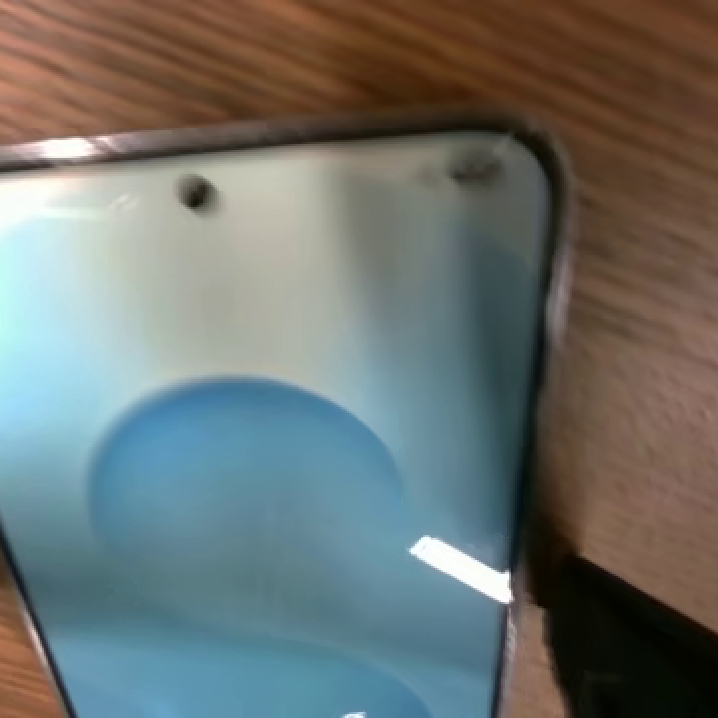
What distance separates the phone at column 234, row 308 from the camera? Roughly 7.6 centimetres.
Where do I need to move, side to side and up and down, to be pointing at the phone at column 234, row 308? Left: 0.3 centimetres and up: 4.4 centimetres.
